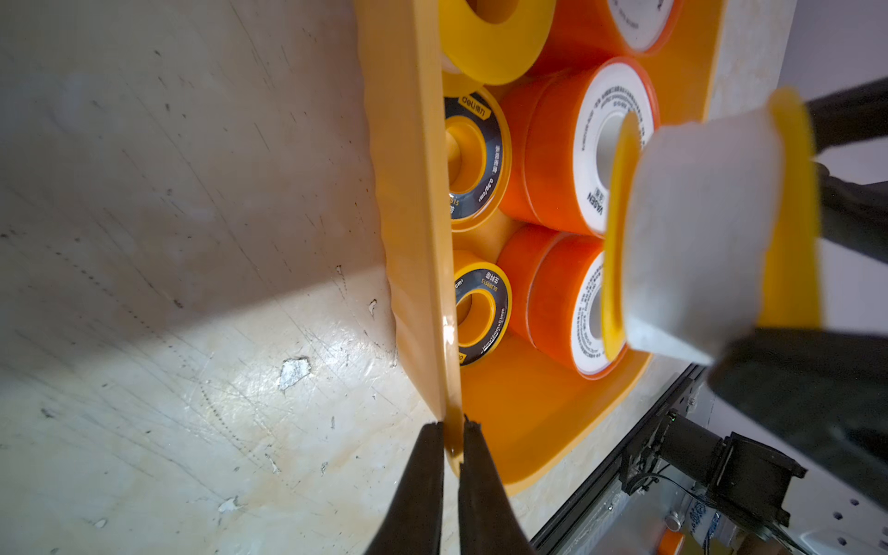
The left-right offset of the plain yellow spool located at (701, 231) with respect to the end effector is 4.3 centimetres right.
